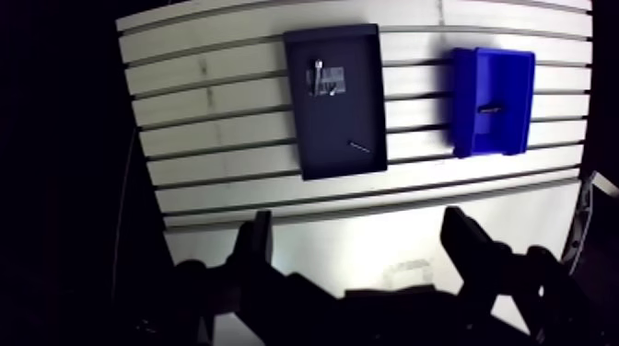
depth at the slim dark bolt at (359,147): 0.509 m.
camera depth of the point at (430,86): 0.482 m.
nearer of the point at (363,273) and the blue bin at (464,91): The blue bin at (464,91).
